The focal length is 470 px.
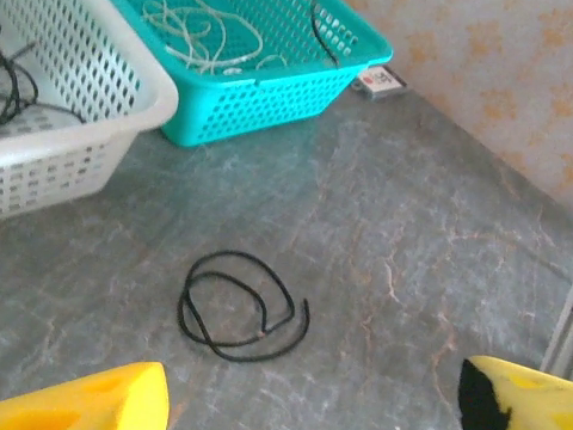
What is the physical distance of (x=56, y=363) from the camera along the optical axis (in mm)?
286

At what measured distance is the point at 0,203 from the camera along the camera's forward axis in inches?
11.92

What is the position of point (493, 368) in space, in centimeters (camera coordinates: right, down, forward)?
(3.7, 2.7, 8.2)

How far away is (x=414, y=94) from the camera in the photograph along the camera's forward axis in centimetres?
66.3

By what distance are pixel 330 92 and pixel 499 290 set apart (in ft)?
0.87

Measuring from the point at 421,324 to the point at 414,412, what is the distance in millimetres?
80

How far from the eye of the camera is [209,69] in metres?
0.53

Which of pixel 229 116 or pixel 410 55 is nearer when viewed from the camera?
pixel 229 116

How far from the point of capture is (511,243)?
1.697 ft

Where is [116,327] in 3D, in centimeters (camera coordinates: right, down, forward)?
(-11.1, 7.4, 31.1)

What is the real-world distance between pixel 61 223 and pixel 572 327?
0.48 m

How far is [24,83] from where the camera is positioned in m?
0.41

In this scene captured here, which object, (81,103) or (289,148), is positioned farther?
(289,148)

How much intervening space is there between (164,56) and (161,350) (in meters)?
0.20

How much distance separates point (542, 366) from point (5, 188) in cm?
44.7

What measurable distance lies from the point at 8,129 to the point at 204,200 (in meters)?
0.16

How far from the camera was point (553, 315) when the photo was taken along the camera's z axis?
1.517 ft

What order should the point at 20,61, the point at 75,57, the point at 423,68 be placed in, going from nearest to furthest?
1. the point at 75,57
2. the point at 20,61
3. the point at 423,68

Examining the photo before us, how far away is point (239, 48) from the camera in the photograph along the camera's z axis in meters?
0.57

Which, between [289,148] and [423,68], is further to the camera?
[423,68]

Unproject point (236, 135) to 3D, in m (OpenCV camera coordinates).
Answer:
(-0.049, -0.079, 0.469)

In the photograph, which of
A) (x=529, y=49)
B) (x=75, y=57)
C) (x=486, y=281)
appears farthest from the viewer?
(x=529, y=49)

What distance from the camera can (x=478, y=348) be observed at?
40.2 cm
